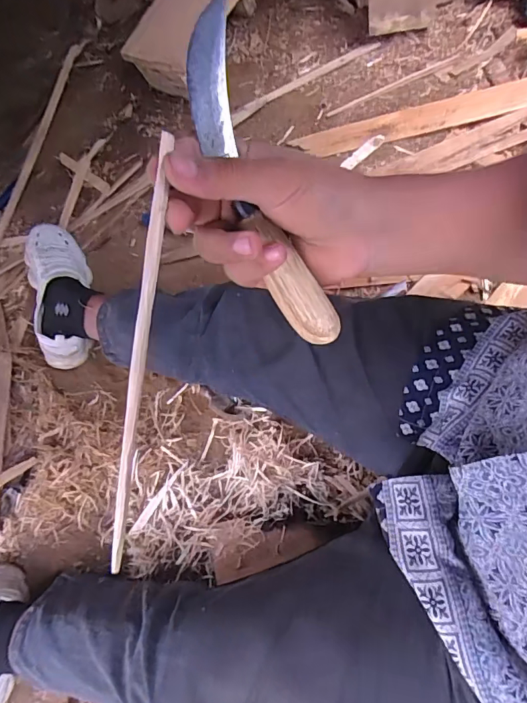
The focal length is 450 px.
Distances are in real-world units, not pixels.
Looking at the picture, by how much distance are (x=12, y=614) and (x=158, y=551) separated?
0.244 meters

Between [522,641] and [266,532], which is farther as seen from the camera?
[266,532]

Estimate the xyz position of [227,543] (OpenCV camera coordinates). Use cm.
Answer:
(-5.2, 27.8, 65.1)

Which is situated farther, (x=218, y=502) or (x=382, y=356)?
(x=218, y=502)

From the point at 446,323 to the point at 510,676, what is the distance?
0.303 m

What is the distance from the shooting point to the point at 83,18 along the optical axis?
4.734ft

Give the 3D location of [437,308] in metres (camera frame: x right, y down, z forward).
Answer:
(0.189, -0.046, 0.485)

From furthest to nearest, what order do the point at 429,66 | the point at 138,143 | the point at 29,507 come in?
the point at 138,143 → the point at 429,66 → the point at 29,507

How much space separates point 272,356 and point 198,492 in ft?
1.002

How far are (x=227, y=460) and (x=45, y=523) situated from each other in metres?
0.349

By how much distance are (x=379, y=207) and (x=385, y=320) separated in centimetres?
23.8

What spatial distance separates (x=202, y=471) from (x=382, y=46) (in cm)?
90.7

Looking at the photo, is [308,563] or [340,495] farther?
[340,495]

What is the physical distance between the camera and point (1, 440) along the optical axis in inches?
31.44

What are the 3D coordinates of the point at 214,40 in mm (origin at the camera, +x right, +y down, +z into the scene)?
(-28, -176, 254)

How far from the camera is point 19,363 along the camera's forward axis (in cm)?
89.0

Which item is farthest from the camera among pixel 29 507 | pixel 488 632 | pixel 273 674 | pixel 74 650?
pixel 29 507

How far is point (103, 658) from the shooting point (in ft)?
1.785

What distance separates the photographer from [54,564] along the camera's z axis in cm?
76.8

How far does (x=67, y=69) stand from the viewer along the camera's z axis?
50.10 inches

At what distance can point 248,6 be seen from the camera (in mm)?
1072

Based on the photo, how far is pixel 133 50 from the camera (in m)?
0.999

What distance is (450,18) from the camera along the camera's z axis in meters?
0.909
